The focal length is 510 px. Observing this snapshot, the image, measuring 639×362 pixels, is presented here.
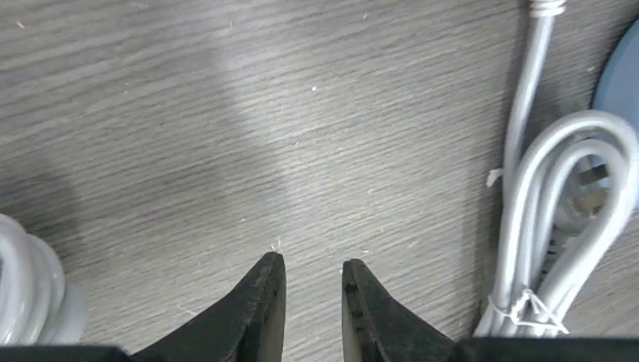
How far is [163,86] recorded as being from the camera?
173 millimetres

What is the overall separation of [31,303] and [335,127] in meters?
0.119

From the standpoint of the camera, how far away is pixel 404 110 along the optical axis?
0.684 ft

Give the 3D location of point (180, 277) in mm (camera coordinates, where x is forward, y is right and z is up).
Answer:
(192, -53, -37)

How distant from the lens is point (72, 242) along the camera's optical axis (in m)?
0.175

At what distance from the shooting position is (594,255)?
0.696 feet

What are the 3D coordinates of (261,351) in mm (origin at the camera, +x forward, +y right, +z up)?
(84, -10, -29)

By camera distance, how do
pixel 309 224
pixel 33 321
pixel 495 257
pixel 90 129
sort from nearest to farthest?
pixel 33 321, pixel 90 129, pixel 309 224, pixel 495 257

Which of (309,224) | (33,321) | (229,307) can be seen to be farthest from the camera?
(309,224)

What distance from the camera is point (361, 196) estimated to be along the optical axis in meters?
0.212

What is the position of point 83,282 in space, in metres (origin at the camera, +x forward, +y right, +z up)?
(0.180, -0.084, -0.036)

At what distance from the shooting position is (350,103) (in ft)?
0.654

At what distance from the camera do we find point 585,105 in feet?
0.798

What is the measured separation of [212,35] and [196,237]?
7.3 cm

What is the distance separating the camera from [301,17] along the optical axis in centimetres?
18.5

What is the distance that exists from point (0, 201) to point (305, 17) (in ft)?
0.394

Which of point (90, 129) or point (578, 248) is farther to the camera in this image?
point (578, 248)

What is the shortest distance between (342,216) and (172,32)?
0.312 ft

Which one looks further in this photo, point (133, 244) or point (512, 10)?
point (512, 10)

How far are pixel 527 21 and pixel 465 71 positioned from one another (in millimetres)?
36

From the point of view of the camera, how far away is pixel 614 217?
0.675 ft

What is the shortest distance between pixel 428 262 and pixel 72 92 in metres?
0.161
